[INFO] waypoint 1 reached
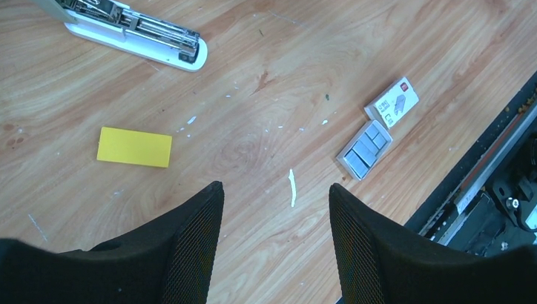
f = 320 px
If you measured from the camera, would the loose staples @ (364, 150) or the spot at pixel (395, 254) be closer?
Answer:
The spot at pixel (395, 254).
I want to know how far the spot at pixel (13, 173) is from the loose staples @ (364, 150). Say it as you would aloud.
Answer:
Eleven inches.
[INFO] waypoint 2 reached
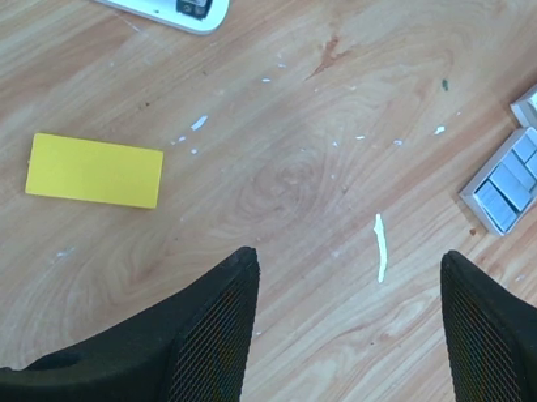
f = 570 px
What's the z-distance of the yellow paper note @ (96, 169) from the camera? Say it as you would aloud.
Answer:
Ten inches.
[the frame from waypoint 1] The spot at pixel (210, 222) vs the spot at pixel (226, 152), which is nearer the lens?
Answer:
The spot at pixel (210, 222).
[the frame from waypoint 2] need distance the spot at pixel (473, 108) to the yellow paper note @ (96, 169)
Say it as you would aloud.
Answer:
Eight inches.
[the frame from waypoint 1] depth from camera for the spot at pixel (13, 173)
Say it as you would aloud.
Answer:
Nine inches.
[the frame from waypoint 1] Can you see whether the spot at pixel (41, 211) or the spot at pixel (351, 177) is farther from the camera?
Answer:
The spot at pixel (351, 177).
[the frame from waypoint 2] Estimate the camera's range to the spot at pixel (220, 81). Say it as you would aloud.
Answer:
Eleven inches.
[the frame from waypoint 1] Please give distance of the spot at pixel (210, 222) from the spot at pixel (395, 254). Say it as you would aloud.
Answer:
Three inches.
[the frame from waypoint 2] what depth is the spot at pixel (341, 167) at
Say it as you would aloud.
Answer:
Eleven inches.
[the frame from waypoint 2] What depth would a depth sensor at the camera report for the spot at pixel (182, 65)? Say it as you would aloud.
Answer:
Ten inches.
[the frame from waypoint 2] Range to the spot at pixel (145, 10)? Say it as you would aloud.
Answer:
Ten inches.
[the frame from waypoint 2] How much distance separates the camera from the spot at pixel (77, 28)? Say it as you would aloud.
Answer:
Ten inches.
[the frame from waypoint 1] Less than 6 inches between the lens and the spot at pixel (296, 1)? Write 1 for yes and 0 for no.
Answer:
0
